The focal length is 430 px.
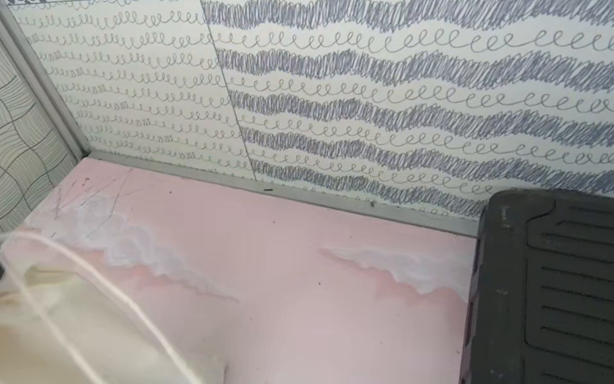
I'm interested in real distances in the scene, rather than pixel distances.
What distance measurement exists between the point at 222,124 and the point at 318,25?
21.5 cm

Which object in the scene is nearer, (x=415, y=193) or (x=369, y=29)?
(x=369, y=29)

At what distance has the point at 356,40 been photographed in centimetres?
44.1

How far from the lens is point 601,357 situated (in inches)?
13.28

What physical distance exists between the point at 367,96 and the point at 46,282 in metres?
0.355

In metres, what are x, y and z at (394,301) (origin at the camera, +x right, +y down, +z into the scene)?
(0.087, 0.105, 0.477)

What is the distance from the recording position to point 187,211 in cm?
61.7

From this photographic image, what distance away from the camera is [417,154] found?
1.670 feet

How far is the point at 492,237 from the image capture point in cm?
42.1

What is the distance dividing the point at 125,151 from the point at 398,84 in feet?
1.706

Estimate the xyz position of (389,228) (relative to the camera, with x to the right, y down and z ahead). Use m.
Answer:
(0.094, 0.040, 0.541)

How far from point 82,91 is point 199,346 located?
0.462 metres

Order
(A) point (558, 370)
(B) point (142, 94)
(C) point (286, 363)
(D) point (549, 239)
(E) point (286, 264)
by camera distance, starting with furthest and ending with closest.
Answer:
(B) point (142, 94)
(E) point (286, 264)
(C) point (286, 363)
(D) point (549, 239)
(A) point (558, 370)

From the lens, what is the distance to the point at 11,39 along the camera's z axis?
0.628 m

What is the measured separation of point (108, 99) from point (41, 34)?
0.139 meters

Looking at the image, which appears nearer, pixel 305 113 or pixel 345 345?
pixel 345 345

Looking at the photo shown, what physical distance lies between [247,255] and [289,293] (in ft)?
0.261

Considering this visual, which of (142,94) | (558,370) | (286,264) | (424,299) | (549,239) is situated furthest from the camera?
(142,94)

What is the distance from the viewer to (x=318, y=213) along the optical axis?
57.5 cm

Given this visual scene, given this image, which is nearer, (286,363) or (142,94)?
(286,363)

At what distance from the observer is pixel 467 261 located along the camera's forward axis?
19.56 inches

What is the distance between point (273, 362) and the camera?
0.448m

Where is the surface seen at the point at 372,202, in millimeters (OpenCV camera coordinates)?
(81, 12, 589)
